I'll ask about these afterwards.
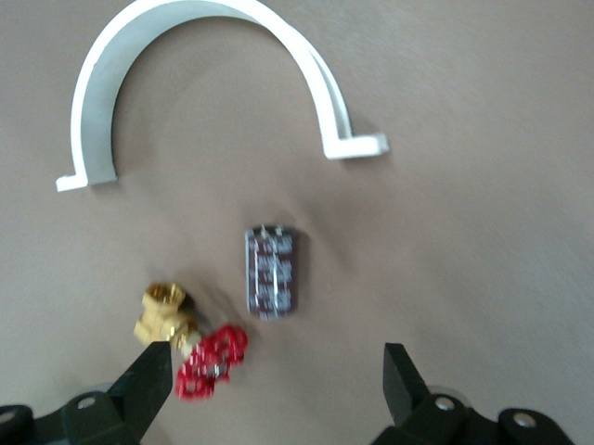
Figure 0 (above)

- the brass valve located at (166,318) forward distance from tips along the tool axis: 0.063 meters.
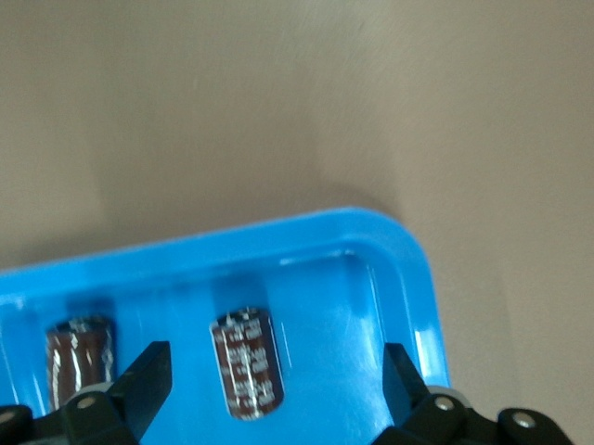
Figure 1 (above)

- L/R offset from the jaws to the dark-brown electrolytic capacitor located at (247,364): Left by 0.014 meters.
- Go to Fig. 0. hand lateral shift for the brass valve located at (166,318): Left by 0.074 meters.
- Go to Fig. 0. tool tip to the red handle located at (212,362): 0.056 meters.
